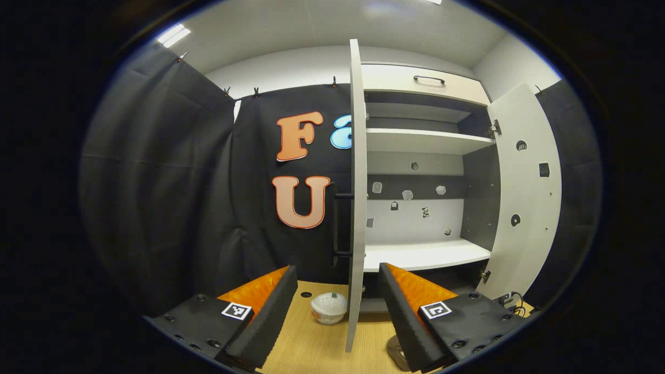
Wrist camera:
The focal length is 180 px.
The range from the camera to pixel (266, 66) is 113 cm.
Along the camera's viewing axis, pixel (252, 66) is 115 cm out.
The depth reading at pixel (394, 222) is 71 cm.
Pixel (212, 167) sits 75 cm from the camera.
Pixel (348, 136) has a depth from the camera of 88 cm.
